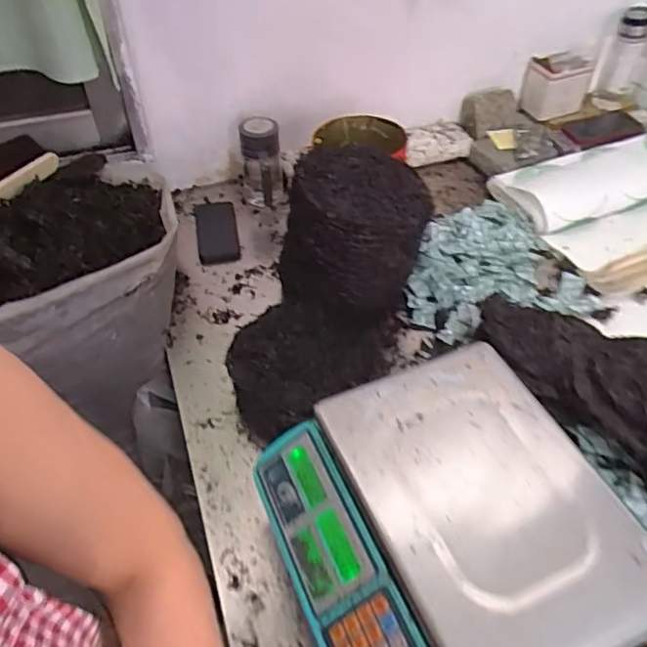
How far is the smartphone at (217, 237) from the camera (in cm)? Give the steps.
Edges: (212, 202), (220, 264)
True span across the view ~ 11.8 cm
Span in the image = sqrt((220 - 212)**2 + (264 - 202)**2) = 63 px
Focal length ~ 580 px
Distance from the camera = focal length * true span / span in the image = 580 * 11.8 / 63 = 108.6 cm
